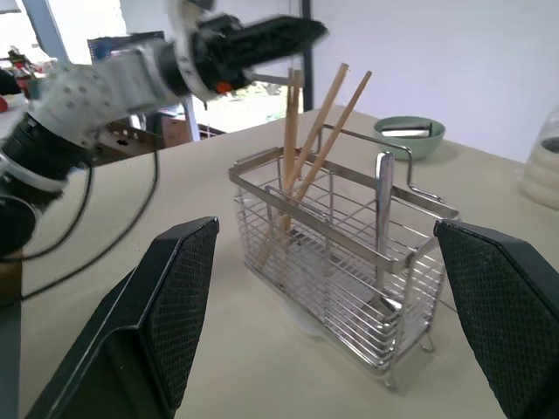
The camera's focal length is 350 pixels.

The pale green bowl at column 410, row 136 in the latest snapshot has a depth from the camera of 680 mm.
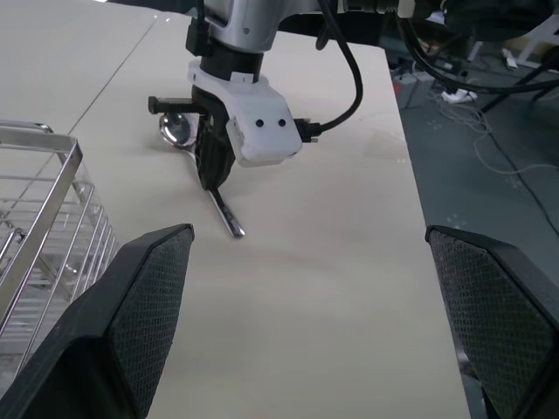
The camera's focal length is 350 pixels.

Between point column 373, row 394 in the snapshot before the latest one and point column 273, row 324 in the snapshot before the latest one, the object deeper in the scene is point column 273, row 324 in the snapshot before the latest one.
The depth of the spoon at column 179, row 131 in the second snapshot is 358 mm.
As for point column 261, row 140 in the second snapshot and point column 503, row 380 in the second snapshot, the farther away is point column 261, row 140 in the second snapshot.
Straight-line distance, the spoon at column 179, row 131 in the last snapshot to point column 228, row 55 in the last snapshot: 127 mm.
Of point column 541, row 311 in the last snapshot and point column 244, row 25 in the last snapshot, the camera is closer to point column 541, row 311 in the last snapshot.
